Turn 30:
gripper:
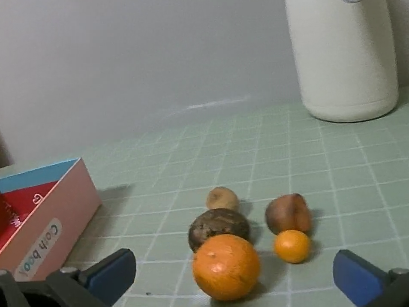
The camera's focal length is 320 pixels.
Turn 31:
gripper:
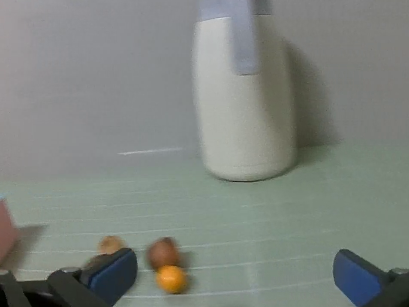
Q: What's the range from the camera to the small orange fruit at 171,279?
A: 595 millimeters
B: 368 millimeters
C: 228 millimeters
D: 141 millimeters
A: C: 228 millimeters
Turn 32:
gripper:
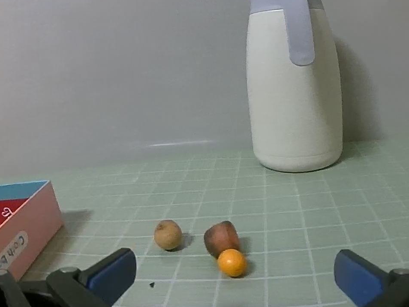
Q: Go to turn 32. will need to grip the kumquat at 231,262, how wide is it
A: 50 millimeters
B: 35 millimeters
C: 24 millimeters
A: C: 24 millimeters
